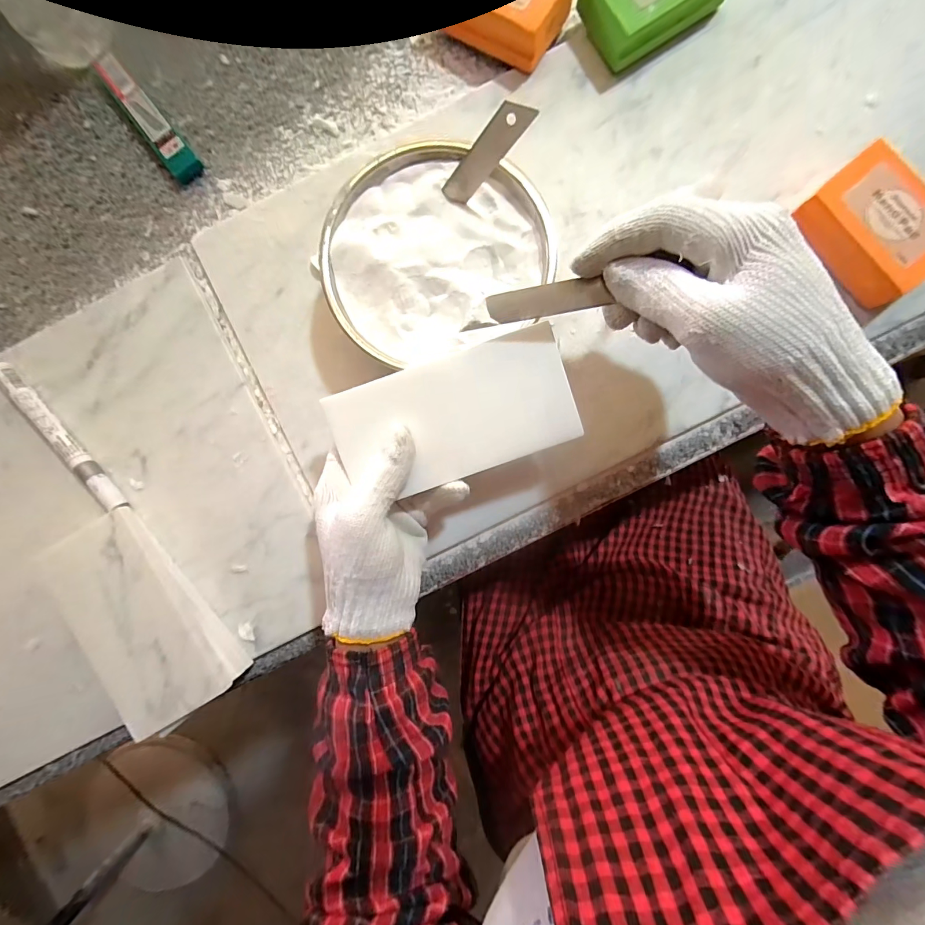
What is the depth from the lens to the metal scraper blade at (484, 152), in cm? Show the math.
Opposite edges: (523, 105), (450, 201)
True span parallel to the image plane ≈ 7.3 cm
Apparent span = √((523 − 450)² + (201 − 105)²) = 121 px
Focal length ≈ 410 px
Depth = focal length × true span ÷ apparent span = 410 × 7.3 ÷ 121 = 24.7 cm
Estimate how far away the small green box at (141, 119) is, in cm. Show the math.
Opposite edges: (101, 58), (194, 180)
True span parallel to the image plane ≈ 12.1 cm
Apparent span = √((194 − 101)² + (180 − 58)²) = 153 px
Depth = focal length × true span ÷ apparent span = 410 × 12.1 ÷ 153 = 32.4 cm
